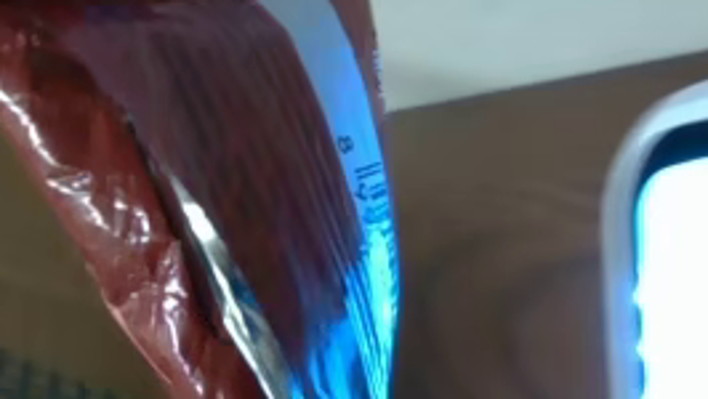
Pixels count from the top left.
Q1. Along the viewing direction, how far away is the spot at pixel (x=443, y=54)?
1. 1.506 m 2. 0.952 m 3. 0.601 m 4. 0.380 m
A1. 4. 0.380 m

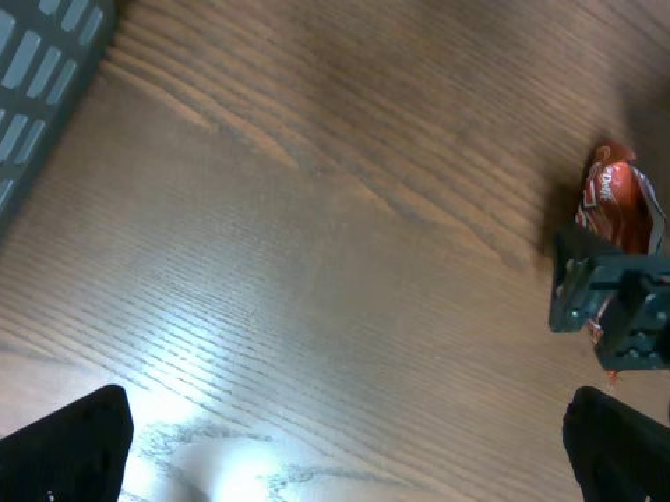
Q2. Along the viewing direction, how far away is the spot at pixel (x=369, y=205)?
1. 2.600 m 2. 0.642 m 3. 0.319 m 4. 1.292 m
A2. 3. 0.319 m

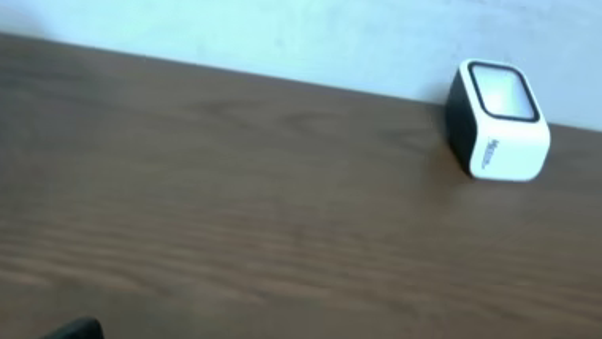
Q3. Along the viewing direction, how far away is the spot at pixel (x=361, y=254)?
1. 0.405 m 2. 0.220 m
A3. 1. 0.405 m

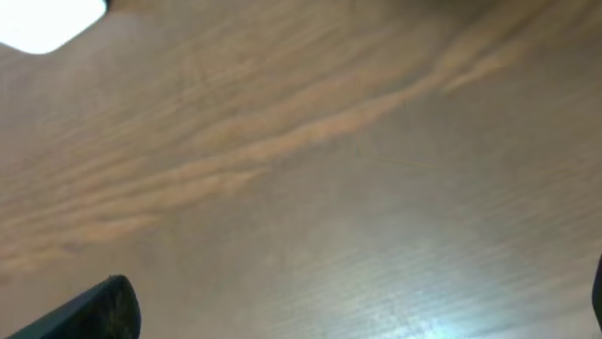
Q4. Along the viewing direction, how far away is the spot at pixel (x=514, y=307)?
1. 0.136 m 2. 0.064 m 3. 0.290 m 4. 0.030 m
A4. 3. 0.290 m

